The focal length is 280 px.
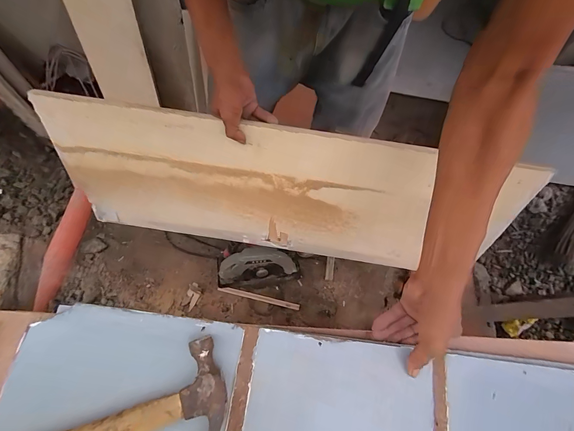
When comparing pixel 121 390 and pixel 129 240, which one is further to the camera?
pixel 129 240

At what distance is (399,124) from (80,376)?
1.301 m

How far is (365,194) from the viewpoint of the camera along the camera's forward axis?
0.543m

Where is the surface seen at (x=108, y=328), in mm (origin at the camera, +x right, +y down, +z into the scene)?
(-218, 138, 349)

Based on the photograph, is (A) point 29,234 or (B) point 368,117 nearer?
(B) point 368,117

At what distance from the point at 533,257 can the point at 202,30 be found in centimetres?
137.7

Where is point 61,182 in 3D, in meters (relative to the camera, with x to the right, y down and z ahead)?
(-0.870, -0.125, 1.098)

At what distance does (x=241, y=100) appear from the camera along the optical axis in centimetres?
46.4

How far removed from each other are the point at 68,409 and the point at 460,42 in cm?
164.0

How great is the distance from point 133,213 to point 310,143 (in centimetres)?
42.1

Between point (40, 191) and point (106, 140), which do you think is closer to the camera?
point (106, 140)

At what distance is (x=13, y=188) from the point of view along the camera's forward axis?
3.440 ft

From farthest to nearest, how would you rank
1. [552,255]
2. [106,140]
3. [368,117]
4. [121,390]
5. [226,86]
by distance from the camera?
[552,255] → [368,117] → [106,140] → [226,86] → [121,390]

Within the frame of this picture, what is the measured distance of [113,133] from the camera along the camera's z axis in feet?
1.734

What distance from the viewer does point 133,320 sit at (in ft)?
1.168

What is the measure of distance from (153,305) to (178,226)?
1.743 ft

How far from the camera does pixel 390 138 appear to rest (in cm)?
124.3

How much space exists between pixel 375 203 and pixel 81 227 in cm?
102.2

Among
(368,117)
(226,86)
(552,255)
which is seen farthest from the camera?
(552,255)

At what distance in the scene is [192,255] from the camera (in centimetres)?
106.0

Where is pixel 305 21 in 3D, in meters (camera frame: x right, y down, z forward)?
(0.029, -0.305, 0.448)

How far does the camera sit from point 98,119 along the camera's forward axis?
1.677 feet

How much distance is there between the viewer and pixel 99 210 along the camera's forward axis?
2.159 ft
